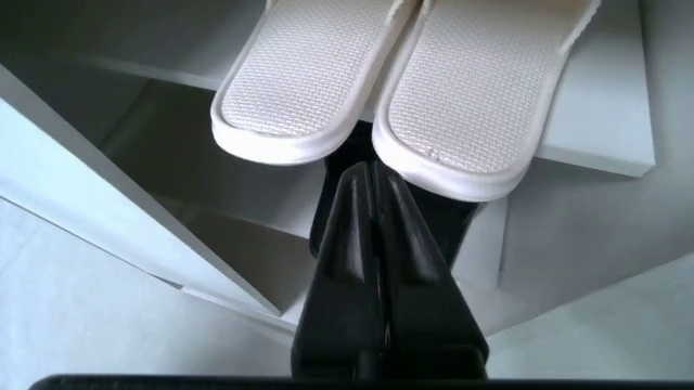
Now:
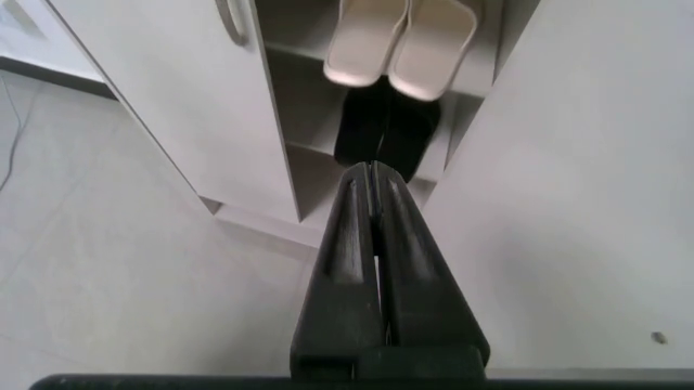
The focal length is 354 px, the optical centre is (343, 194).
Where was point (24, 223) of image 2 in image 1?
out of view
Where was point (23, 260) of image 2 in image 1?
out of view
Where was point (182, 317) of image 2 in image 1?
out of view
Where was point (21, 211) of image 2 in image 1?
out of view
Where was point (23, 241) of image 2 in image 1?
out of view
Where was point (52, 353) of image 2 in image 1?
out of view
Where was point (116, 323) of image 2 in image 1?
out of view
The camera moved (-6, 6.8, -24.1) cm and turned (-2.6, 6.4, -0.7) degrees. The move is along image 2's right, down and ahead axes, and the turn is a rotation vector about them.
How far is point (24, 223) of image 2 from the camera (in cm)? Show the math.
Same point in image 1: out of view, so can't triangulate
Estimated depth ≈ 97.6 cm
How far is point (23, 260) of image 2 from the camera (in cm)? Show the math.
Same point in image 1: out of view, so can't triangulate
Estimated depth ≈ 92.4 cm
